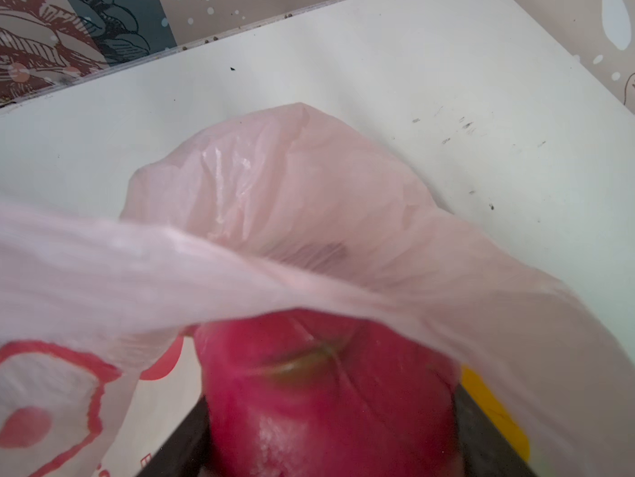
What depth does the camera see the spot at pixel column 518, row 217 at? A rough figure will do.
12 inches
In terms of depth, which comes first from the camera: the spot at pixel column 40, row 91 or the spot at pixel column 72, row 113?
the spot at pixel column 72, row 113
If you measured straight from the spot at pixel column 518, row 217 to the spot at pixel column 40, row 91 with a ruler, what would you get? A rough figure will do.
22 inches
